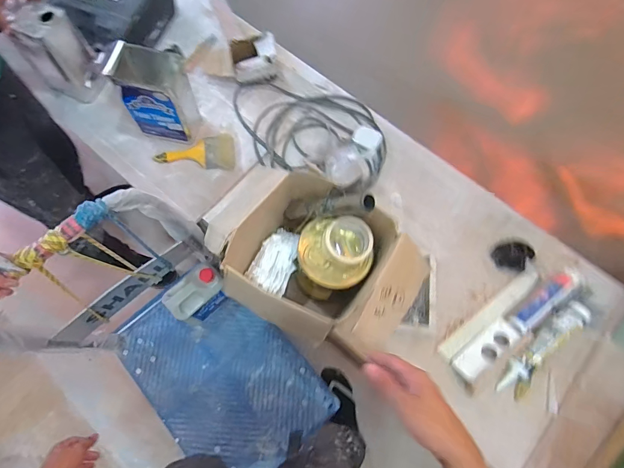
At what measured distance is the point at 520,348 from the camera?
3.010ft

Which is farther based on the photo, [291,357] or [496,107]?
[291,357]

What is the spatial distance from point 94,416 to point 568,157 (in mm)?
1759

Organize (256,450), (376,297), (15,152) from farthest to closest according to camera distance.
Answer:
(256,450) → (15,152) → (376,297)

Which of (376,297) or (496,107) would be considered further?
(496,107)

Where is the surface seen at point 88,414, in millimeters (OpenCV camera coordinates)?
(-847, 682, 1341)

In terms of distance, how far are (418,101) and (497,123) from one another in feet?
0.958

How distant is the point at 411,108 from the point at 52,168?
3.651 ft

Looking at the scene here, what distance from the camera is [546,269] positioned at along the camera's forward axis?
3.323ft

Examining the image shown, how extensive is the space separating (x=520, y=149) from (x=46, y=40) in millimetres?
1285

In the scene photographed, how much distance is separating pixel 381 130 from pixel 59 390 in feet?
4.861

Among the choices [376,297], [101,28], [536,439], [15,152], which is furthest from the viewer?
[101,28]

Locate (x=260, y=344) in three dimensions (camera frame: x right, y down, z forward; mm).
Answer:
(-178, 378, 1247)

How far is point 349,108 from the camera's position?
1127mm

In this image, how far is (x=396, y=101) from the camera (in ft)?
4.491

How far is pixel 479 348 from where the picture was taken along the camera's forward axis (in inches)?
36.97

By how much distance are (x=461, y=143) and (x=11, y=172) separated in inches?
48.57

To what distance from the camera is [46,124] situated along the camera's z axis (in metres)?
1.018

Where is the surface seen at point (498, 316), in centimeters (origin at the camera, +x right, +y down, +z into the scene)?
(47.2, 20.9, 95.8)

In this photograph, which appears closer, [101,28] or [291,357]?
[101,28]

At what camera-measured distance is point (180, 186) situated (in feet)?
3.295

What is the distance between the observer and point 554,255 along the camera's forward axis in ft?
3.355

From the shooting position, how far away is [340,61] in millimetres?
1425
